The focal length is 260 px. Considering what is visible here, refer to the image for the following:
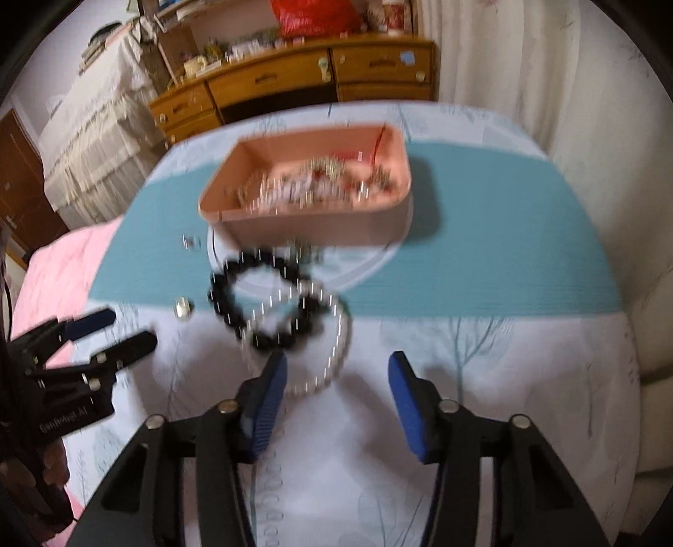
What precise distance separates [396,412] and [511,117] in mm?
566

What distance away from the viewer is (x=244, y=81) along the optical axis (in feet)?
2.224

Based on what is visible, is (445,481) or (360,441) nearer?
(445,481)

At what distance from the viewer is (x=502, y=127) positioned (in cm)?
28.0

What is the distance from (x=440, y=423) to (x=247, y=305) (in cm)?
16.4

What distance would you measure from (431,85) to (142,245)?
956 millimetres

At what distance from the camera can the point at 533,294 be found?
0.528 ft

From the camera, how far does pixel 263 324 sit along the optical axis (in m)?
0.184

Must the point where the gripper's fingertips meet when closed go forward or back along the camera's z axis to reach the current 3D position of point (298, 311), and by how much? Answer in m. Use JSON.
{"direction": "forward", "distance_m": 0.055}

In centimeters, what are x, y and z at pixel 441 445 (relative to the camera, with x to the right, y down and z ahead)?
(3.1, 4.7, 6.2)

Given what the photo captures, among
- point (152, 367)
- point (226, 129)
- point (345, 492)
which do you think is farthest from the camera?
point (226, 129)

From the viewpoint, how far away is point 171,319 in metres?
0.198

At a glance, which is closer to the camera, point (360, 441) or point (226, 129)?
point (360, 441)

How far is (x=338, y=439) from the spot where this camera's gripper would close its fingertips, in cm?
5.6

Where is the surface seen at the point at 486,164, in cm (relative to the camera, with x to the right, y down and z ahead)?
(17.2, -14.5, 23.7)

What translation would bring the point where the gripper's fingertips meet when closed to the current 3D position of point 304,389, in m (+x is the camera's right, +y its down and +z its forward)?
(-0.022, 0.027, 0.027)

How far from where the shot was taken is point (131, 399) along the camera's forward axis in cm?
16.5

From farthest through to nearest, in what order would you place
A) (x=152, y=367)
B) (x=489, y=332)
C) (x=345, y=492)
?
(x=152, y=367) → (x=489, y=332) → (x=345, y=492)

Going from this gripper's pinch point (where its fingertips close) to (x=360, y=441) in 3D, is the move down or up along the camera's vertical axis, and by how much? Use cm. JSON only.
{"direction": "down", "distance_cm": 5.6}

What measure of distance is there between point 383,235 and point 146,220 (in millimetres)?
327

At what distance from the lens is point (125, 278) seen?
0.237 metres

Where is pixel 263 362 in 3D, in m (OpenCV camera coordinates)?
(-0.050, 0.049, 0.165)

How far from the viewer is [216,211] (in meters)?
0.213

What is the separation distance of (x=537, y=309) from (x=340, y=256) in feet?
0.542

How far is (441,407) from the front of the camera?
0.244ft

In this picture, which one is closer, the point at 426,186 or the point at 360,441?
the point at 360,441

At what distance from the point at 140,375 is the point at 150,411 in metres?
0.037
